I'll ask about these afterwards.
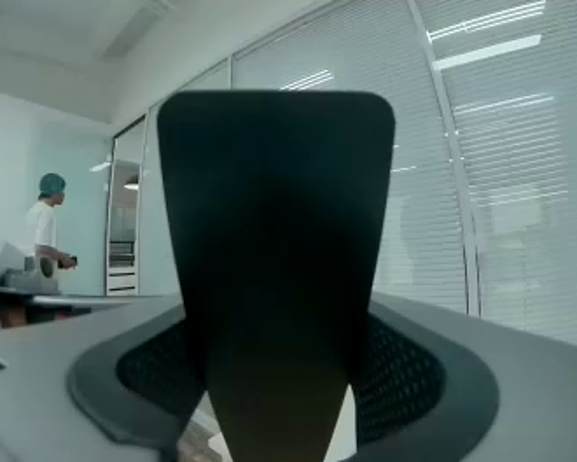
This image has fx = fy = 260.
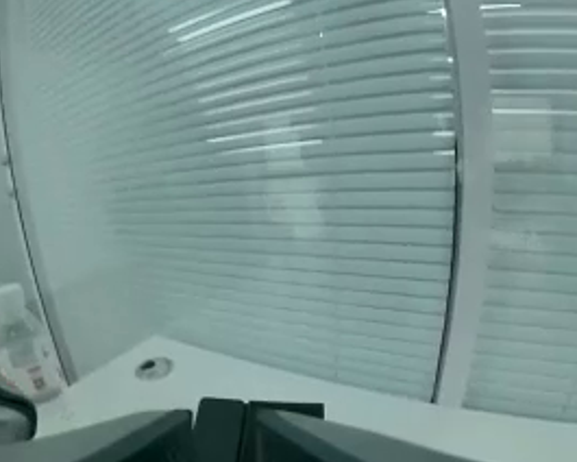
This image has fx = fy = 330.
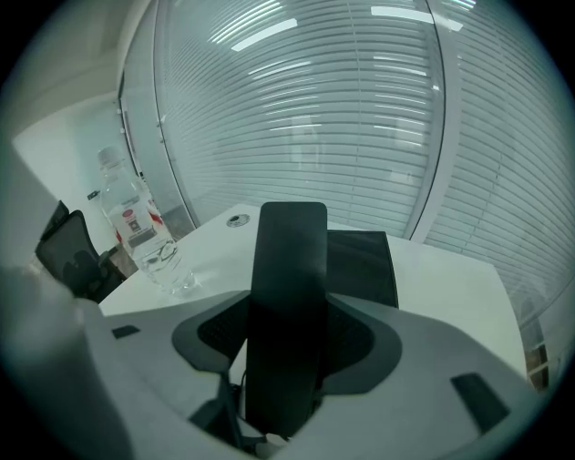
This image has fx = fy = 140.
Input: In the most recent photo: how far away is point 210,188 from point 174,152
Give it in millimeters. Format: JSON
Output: {"answer_mm": 321}
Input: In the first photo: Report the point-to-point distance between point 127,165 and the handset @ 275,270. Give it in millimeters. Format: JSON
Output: {"answer_mm": 2911}
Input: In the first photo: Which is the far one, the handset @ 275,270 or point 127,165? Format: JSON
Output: {"answer": "point 127,165"}
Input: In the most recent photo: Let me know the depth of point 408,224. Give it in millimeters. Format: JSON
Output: {"answer_mm": 269}
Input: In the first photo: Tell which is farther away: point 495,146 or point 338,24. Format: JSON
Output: {"answer": "point 338,24"}
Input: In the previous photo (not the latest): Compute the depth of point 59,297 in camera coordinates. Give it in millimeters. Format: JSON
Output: {"answer_mm": 787}
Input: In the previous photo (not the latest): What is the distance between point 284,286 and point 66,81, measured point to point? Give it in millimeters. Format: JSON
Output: {"answer_mm": 641}
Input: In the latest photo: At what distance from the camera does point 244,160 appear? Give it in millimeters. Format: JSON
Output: {"answer_mm": 397}
